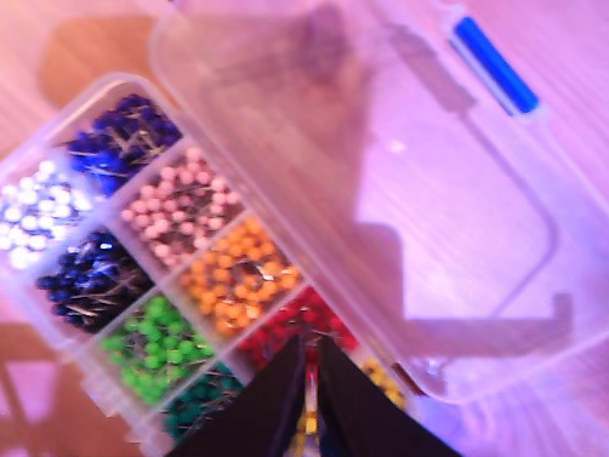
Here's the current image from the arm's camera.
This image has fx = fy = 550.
Could you estimate how far pixel <283, 289> is from the camera? -> 0.154 meters.
Distance between pixel <483, 211> and pixel <189, 272> please -> 0.087 meters.
Using depth, how far is pixel <283, 289> from pixel <426, 15>? -> 0.090 meters.
